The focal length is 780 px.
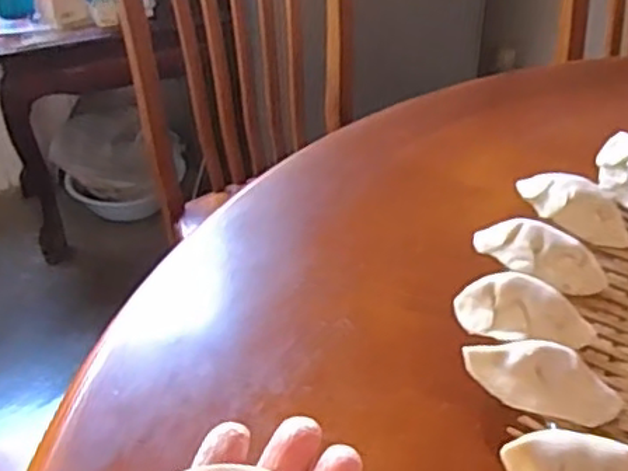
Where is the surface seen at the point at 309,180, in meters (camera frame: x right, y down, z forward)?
(-0.004, -0.050, 0.704)

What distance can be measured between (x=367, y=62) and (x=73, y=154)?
2.592ft

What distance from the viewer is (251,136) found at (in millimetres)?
1395

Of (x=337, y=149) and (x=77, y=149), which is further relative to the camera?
(x=77, y=149)

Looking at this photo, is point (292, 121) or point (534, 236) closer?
point (534, 236)

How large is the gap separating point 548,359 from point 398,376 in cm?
12.9

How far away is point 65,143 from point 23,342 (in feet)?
1.80

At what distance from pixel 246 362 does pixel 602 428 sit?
0.23 m

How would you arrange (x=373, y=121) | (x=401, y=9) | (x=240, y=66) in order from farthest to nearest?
(x=401, y=9), (x=240, y=66), (x=373, y=121)

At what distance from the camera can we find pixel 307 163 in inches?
28.91

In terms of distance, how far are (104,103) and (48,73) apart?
189mm

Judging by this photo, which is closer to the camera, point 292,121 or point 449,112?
point 449,112

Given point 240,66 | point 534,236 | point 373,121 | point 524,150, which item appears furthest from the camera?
point 240,66

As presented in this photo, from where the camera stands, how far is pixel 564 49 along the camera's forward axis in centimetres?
127.8

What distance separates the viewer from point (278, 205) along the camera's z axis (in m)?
0.67

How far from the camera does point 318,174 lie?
0.71 m

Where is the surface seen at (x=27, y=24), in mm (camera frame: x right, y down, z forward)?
(-629, -463, 1738)

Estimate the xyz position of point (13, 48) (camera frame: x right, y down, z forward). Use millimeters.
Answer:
(-629, -392, 1659)

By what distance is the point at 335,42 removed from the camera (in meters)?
1.40

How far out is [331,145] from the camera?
2.493 feet

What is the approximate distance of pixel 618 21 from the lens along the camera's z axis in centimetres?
129.7

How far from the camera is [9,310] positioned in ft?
5.89

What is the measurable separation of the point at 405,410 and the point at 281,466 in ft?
0.84
